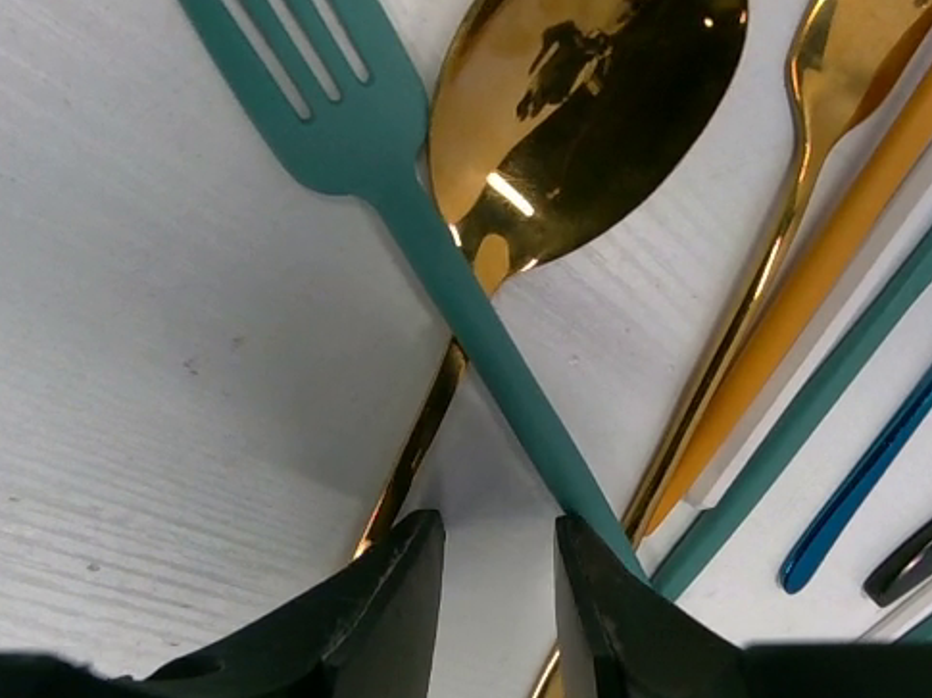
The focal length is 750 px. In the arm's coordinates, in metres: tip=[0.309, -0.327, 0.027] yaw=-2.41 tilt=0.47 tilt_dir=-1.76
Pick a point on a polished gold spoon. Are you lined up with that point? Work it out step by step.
Polished gold spoon: at (581, 83)
Going straight down, the gripper lands at: (490, 516)
Offset right in the picture ≈ 0.015 m
Offset up in the picture ≈ 0.079 m
Picture right, in the arm's axes = (cos(yaw), sin(yaw)) = (cos(-2.41), sin(-2.41)) = (-0.744, -0.668)
Picture up, in the arm's axes = (-sin(yaw), cos(yaw)) = (0.668, -0.744)
Move = offset right × picture right + offset up × picture up = 0.015 × (-0.744, -0.668) + 0.079 × (0.668, -0.744) = (0.042, -0.069) m
Goal = tip + move = (0.309, -0.327) + (0.042, -0.069) = (0.351, -0.396) m
Length of the move = √(0.042² + (-0.069)²) = 0.081 m
Lined up (within 0.02 m)? 0.081 ≥ 0.02, so no
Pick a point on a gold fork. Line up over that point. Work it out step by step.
Gold fork: at (867, 22)
Going straight down, the gripper lands at: (490, 516)
Offset right in the picture ≈ 0.065 m
Offset up in the picture ≈ 0.086 m
Picture right, in the arm's axes = (cos(yaw), sin(yaw)) = (cos(-2.41), sin(-2.41)) = (-0.744, -0.668)
Picture up, in the arm's axes = (-sin(yaw), cos(yaw)) = (0.668, -0.744)
Move = offset right × picture right + offset up × picture up = 0.065 × (-0.744, -0.668) + 0.086 × (0.668, -0.744) = (0.009, -0.107) m
Goal = tip + move = (0.309, -0.327) + (0.009, -0.107) = (0.318, -0.434) m
Length of the move = √(0.009² + (-0.107)²) = 0.107 m
Lined up to begin with (within 0.02 m)? 0.107 ≥ 0.02, so no
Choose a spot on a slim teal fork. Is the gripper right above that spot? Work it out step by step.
Slim teal fork: at (350, 143)
Going straight down, the gripper lands at: (490, 516)
Offset right in the picture ≈ -0.020 m
Offset up in the picture ≈ 0.074 m
Picture right, in the arm's axes = (cos(yaw), sin(yaw)) = (cos(-2.41), sin(-2.41)) = (-0.744, -0.668)
Picture up, in the arm's axes = (-sin(yaw), cos(yaw)) = (0.668, -0.744)
Move = offset right × picture right + offset up × picture up = -0.020 × (-0.744, -0.668) + 0.074 × (0.668, -0.744) = (0.064, -0.042) m
Goal = tip + move = (0.309, -0.327) + (0.064, -0.042) = (0.373, -0.369) m
Length of the move = √(0.064² + (-0.042)²) = 0.077 m
Lined up (within 0.02 m)? 0.077 ≥ 0.02, so no
